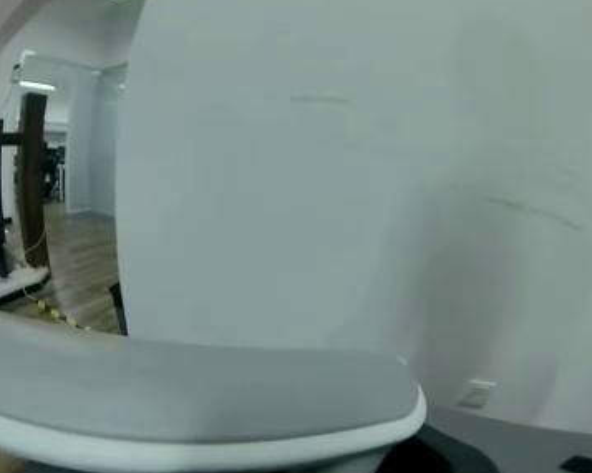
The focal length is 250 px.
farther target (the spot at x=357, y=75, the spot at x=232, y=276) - the spot at x=232, y=276
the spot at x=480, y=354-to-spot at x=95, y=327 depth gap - 60 centimeters
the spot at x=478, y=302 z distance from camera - 51 centimeters
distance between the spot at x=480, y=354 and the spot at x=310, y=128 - 73 centimeters
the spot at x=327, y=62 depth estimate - 54 centimeters
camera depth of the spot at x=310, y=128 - 58 centimeters
